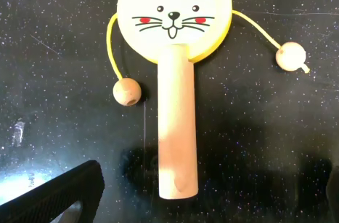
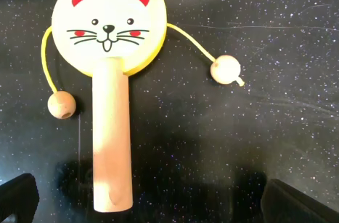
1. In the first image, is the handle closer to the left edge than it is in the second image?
no
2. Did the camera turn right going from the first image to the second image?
yes
